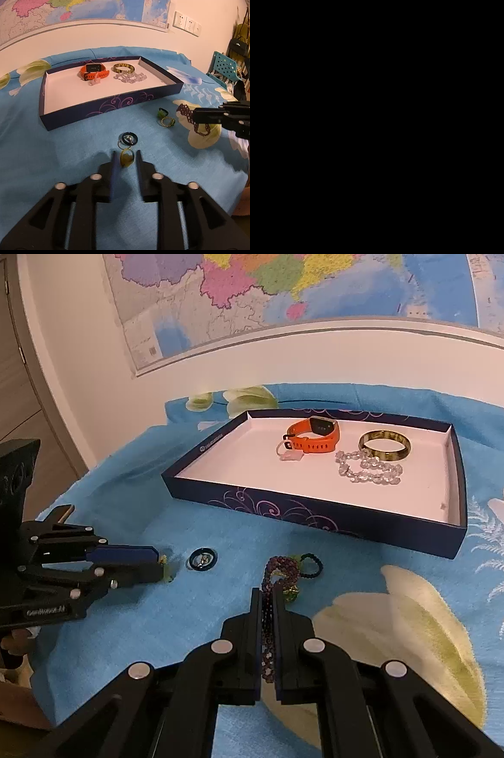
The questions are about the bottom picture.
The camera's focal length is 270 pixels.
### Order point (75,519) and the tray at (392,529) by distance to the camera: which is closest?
Should be the tray at (392,529).

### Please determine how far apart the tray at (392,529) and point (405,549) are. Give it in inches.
My estimate is 0.9 inches.

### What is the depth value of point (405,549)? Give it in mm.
166 millimeters or so.

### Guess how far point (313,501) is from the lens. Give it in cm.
Close to 18.9 centimeters.

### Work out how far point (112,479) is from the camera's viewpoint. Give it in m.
The depth is 0.401 meters.

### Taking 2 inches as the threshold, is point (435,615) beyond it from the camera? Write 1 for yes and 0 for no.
1

